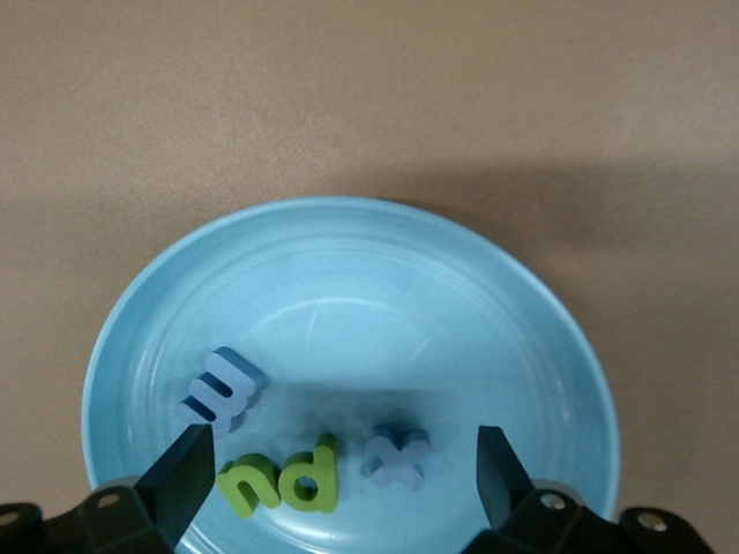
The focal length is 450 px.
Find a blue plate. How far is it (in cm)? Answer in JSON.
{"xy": [378, 312], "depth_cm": 17.4}
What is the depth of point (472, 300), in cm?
16.5
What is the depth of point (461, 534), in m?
0.189
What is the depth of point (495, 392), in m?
0.175
